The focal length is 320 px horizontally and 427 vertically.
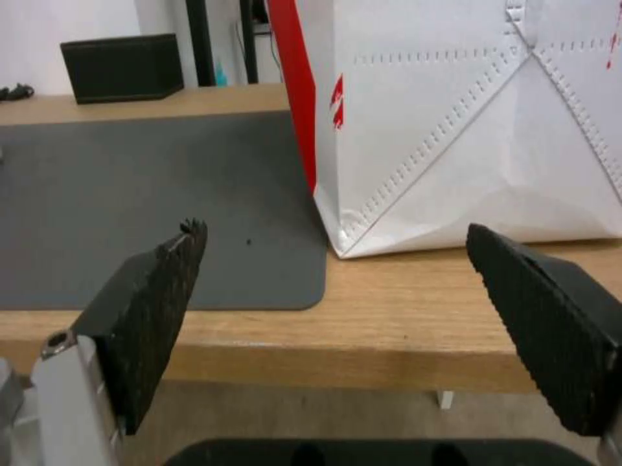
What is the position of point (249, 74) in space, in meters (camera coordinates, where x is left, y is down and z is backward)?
(0.292, -0.533, -1.420)

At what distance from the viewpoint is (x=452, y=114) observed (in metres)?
0.186

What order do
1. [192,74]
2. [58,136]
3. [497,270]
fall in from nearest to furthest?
[497,270]
[58,136]
[192,74]

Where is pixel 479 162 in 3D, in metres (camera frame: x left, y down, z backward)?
(-0.103, -0.032, -0.195)

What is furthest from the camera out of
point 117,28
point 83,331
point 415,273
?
point 117,28

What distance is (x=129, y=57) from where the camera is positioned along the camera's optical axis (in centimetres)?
65.9

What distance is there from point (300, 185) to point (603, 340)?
271mm

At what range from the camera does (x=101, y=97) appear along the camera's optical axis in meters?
0.695

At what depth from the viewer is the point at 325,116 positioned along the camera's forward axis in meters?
0.199

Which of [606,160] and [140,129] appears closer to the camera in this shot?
[606,160]

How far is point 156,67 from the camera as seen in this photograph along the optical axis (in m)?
0.671

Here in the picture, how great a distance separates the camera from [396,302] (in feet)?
0.665

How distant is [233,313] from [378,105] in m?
0.132

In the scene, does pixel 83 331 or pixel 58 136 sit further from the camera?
pixel 58 136

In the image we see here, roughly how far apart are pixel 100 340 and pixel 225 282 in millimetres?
147

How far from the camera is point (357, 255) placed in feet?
0.745

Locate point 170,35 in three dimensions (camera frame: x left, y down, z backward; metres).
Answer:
(0.331, -0.338, -0.718)

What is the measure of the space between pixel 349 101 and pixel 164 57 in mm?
663

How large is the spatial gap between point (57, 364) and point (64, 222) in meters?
0.290

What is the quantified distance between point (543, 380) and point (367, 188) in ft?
0.437

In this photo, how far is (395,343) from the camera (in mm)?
181

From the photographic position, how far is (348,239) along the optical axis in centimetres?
22.1
